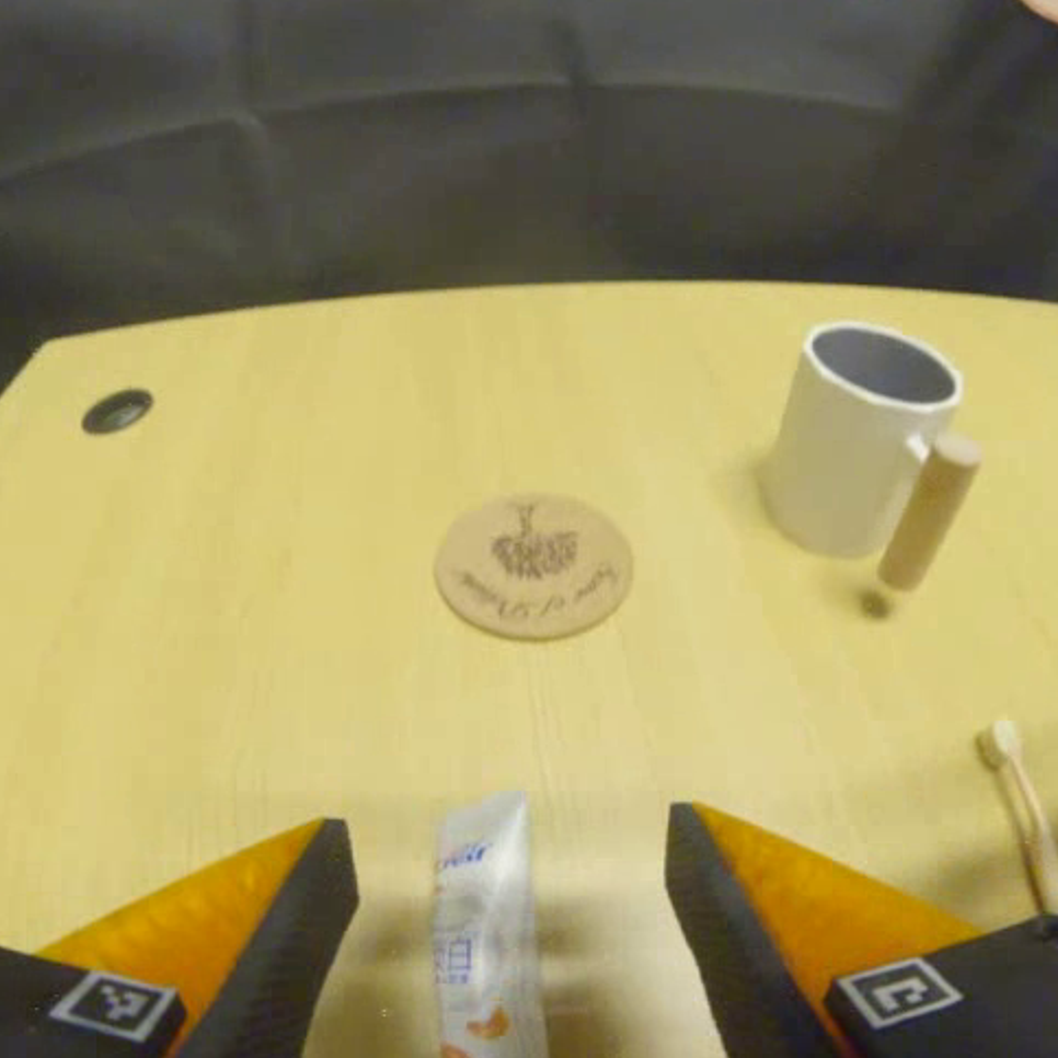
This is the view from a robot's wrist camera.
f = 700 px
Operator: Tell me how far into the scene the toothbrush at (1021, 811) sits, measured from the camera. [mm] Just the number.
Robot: 217
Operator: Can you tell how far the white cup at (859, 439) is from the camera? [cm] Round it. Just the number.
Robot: 29
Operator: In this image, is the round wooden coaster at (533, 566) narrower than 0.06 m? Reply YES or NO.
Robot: NO
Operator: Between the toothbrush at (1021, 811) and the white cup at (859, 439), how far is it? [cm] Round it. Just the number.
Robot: 21
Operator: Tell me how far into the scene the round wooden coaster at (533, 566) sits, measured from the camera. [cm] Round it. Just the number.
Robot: 33
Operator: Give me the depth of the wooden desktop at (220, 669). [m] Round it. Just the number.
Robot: 0.30
